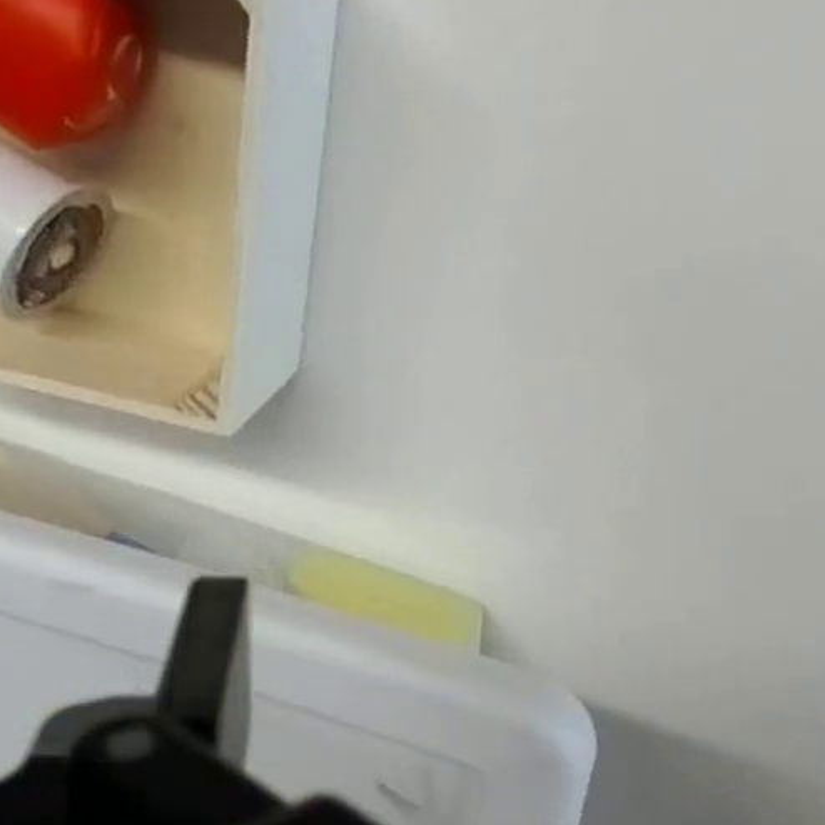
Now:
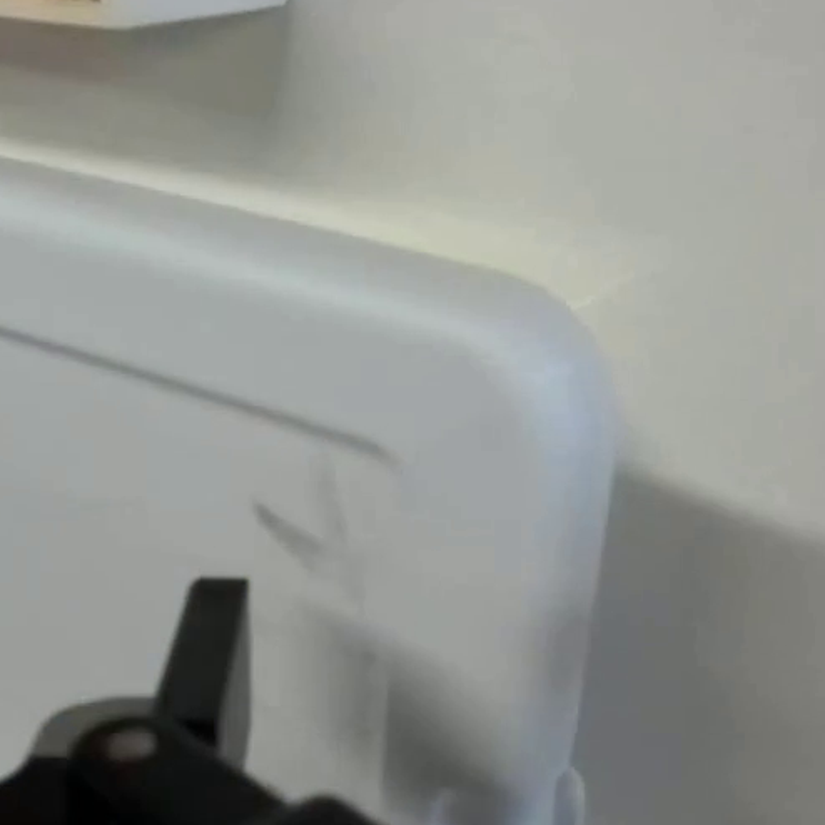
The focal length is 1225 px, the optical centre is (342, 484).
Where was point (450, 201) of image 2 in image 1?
[408, 506]
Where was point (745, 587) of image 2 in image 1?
[597, 755]
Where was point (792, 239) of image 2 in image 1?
[634, 555]
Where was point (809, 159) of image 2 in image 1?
[646, 511]
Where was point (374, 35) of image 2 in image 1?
[361, 399]
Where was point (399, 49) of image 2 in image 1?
[379, 409]
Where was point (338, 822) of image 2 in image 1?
on the gripper
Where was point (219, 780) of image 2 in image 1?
on the gripper
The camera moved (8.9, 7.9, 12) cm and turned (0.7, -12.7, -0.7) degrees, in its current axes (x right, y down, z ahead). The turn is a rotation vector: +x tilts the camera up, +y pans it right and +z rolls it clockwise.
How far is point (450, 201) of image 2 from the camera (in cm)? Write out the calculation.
In image 1: (408, 506)
Lens distortion: small
Without the rotation = (408, 506) rotated by (-0.7, 12.7, 0.7) degrees = (688, 525)
Parallax in y = 525 - 201 = 324 px
Pixels from centre = 525 - 484 = 41 px
Depth = (focal length * move down - pixels from centre * move ahead) / parallax = (1225 * 7.9 - 41 * 12) / 324 = (9677.5 - 492) / 324 = 9185.5 / 324 = 28.4 cm
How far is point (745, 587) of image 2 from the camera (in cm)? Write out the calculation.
In image 1: (597, 755)
Lens distortion: small
Without the rotation = (597, 755) rotated by (-0.7, 12.7, 0.7) degrees = (897, 797)
Parallax in y = 797 - 587 = 210 px
Pixels from centre = 797 - 484 = 313 px
Depth = (focal length * move down - pixels from centre * move ahead) / parallax = (1225 * 7.9 - 313 * 12) / 210 = (9677.5 - 3756) / 210 = 5921.5 / 210 = 28.2 cm
